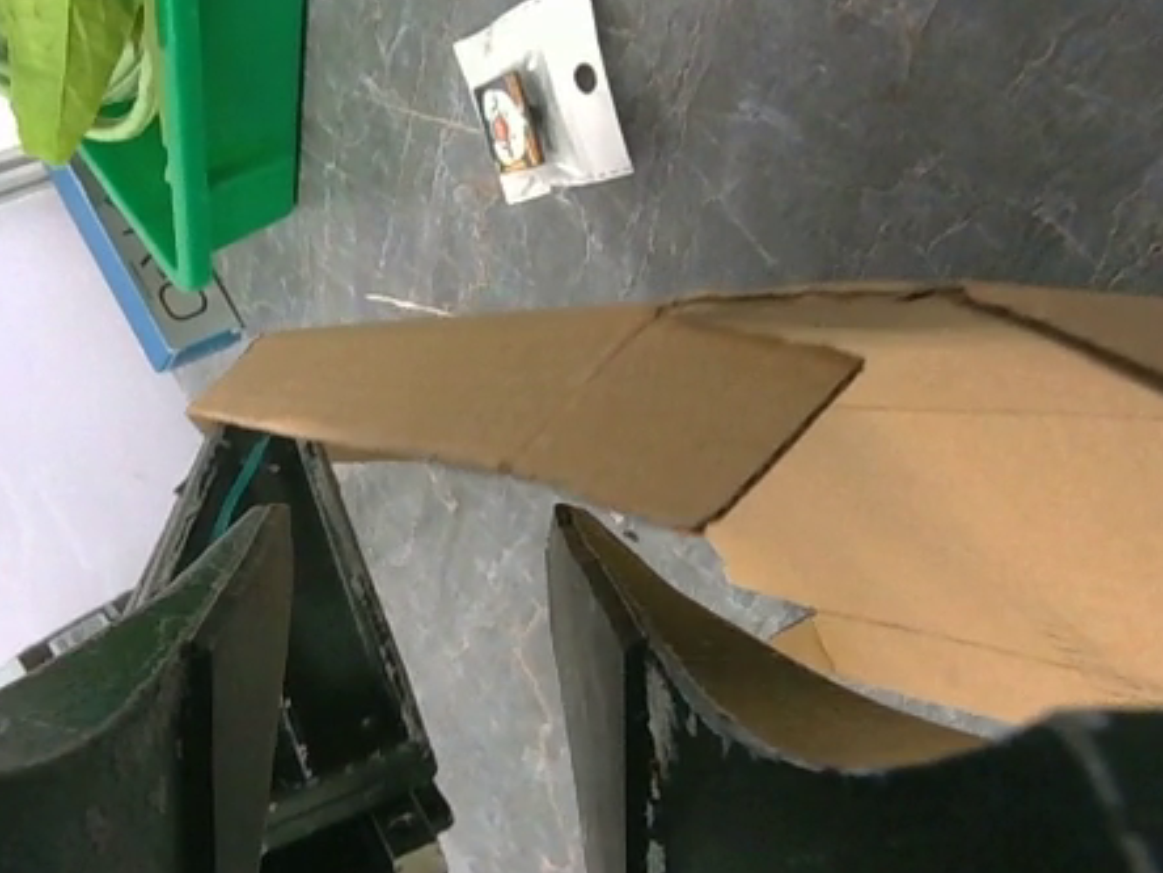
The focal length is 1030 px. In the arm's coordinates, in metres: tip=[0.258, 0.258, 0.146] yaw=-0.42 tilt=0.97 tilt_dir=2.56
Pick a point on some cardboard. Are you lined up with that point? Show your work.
Cardboard: pixel (980, 475)
Spot straight below the gripper: (967, 239)
Error right in the image ≈ 0.025 m
Error up in the image ≈ -0.042 m
Image right, in the arm's axes = (cos(yaw), sin(yaw)) = (cos(-0.42), sin(-0.42)) = (0.913, -0.408)
Image up, in the arm's axes = (-sin(yaw), cos(yaw)) = (0.408, 0.913)
Move = error right × image right + error up × image up = 0.025 × (0.913, -0.408) + (-0.042) × (0.408, 0.913) = (0.006, -0.049) m
Goal = tip + move = (0.258, 0.258) + (0.006, -0.049) = (0.264, 0.209) m
Length of the move = √(0.006² + (-0.049)²) = 0.049 m
Lined up (within 0.02 m)? 0.049 ≥ 0.02, so no
